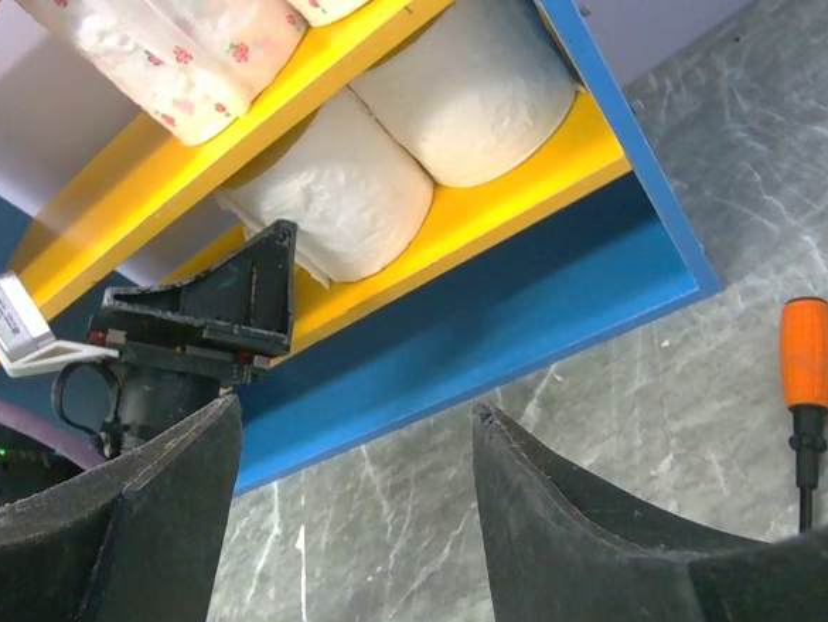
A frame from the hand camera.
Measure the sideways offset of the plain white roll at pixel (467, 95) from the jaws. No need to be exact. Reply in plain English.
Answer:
Roughly 0.06 metres right for the plain white roll at pixel (467, 95).
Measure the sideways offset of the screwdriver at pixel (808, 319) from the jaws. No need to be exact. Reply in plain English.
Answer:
Roughly 0.24 metres right for the screwdriver at pixel (808, 319).
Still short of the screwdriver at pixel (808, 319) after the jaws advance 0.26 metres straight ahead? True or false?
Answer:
false
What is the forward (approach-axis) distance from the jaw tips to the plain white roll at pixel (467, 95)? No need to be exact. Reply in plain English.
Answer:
The plain white roll at pixel (467, 95): 0.24 metres.
